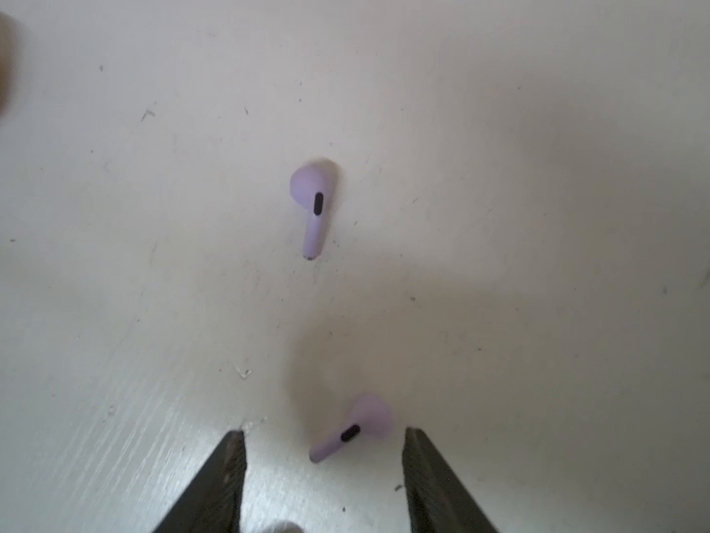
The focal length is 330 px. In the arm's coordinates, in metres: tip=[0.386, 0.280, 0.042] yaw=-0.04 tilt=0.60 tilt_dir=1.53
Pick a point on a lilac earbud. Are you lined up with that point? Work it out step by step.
Lilac earbud: pixel (368, 418)
Where the gripper would land, going straight down: (320, 415)
Error right in the image ≈ 0.019 m
Error up in the image ≈ 0.000 m
Image right, in the arm's axes = (cos(yaw), sin(yaw)) = (cos(-0.04), sin(-0.04)) = (0.999, -0.040)
Image up, in the arm's axes = (-sin(yaw), cos(yaw)) = (0.040, 0.999)
Move = error right * image right + error up * image up = 0.019 * (0.999, -0.040) + 0.000 * (0.040, 0.999) = (0.019, -0.001) m
Goal = tip + move = (0.386, 0.280) + (0.019, -0.001) = (0.405, 0.279) m
Distance to move = sqrt(0.019^2 + (-0.001)^2) = 0.019 m
Lined up (within 0.02 m)? 0.019 < 0.02, so yes
